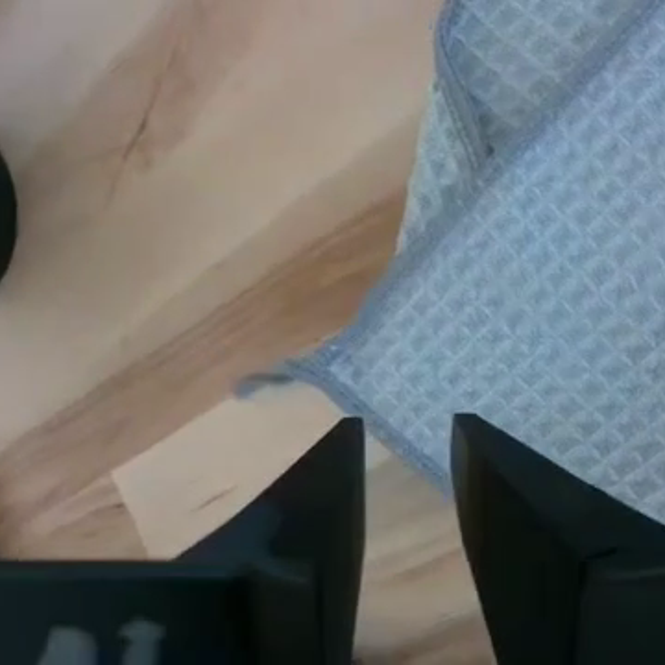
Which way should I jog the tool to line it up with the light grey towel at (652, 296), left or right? The light grey towel at (652, 296)? right.
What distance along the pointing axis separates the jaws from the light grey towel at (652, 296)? 5.3 centimeters along the approach axis.
